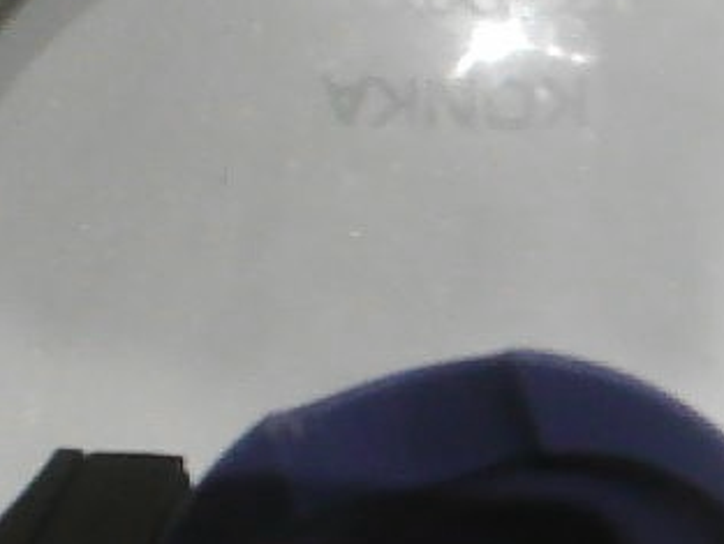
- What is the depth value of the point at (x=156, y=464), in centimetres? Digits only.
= 11.0
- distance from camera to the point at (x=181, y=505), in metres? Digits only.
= 0.098
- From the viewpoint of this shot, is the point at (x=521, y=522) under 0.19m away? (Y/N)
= Y.
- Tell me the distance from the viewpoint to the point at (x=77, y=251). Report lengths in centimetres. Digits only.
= 15.4
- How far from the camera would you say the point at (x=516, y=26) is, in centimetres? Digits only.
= 14.3
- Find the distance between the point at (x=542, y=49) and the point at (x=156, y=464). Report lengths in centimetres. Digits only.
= 7.1
